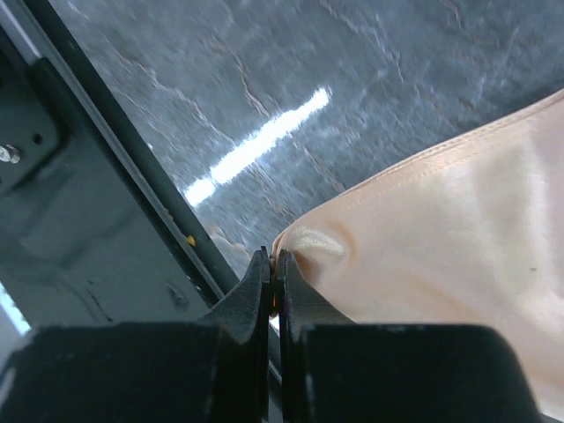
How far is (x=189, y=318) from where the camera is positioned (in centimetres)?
19.9

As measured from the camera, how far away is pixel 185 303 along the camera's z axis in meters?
0.199

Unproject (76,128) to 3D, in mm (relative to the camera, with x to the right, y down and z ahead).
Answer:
(-120, -49, 200)

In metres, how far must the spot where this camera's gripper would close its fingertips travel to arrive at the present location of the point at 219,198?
0.057

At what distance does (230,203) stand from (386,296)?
0.312 feet

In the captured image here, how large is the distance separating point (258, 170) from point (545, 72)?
0.447 ft

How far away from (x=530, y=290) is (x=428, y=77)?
4.36 inches

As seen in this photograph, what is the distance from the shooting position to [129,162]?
0.200 metres

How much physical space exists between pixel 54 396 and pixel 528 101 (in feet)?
0.618

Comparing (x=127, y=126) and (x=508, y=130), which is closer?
(x=508, y=130)

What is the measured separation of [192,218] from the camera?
0.648 ft

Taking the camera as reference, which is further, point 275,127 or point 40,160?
point 40,160

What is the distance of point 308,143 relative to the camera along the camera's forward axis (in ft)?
0.569

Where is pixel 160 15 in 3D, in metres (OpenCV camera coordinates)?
(-0.064, -0.105, 0.182)

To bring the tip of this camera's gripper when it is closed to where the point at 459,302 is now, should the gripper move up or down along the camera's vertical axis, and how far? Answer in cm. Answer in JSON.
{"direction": "down", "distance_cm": 2.4}

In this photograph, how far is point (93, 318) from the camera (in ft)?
0.687

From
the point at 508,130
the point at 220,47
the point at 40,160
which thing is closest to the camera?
the point at 508,130

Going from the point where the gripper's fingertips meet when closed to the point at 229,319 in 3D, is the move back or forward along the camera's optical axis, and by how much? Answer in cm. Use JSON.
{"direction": "back", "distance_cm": 7.0}

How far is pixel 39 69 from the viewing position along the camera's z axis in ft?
0.654

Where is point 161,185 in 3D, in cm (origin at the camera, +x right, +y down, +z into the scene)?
(-6.8, -1.5, 19.7)

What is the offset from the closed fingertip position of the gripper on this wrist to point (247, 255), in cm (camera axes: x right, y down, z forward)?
(-1.6, 0.2, 3.9)

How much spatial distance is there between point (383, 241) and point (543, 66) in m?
0.103

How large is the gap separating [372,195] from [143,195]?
12.9 cm

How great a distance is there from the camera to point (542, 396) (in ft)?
0.547

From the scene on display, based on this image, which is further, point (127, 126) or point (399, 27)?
point (127, 126)

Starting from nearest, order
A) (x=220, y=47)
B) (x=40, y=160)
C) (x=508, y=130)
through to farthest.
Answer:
(x=508, y=130)
(x=220, y=47)
(x=40, y=160)

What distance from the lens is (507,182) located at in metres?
0.156
